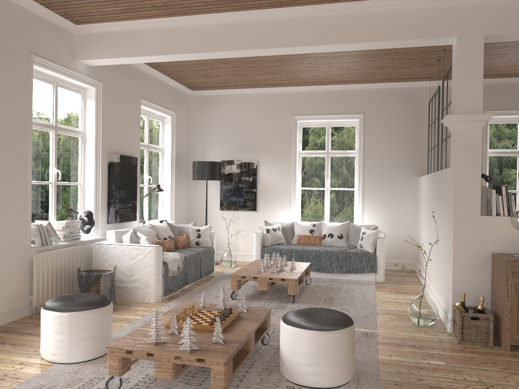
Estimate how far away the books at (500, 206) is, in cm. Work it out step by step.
Endpoints: (500, 194), (500, 216)
Real span ≈ 19.4 cm
Apparent span = 216 - 194 = 22 px
Focal length ≈ 450 px
Depth = focal length · real span / apparent span = 450 · 19.4 / 22 = 396.8 cm
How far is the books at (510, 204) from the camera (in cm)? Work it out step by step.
Endpoints: (509, 191), (510, 215)
Real span ≈ 21.6 cm
Apparent span = √((510 - 509)² + (215 - 191)²) = 24 px
Depth = focal length · real span / apparent span = 450 · 21.6 / 24 = 405.0 cm
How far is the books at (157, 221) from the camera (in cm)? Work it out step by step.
Endpoints: (148, 222), (166, 220)
Real span ≈ 29.0 cm
Apparent span = √((166 - 148)² + (222 - 220)²) = 18 px
Depth = focal length · real span / apparent span = 450 · 29.0 / 18 = 725.0 cm
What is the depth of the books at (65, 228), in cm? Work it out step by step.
Endpoints: (53, 227), (79, 227)
Real span ≈ 29.7 cm
Apparent span = 79 - 53 = 26 px
Depth = focal length · real span / apparent span = 450 · 29.7 / 26 = 514.0 cm
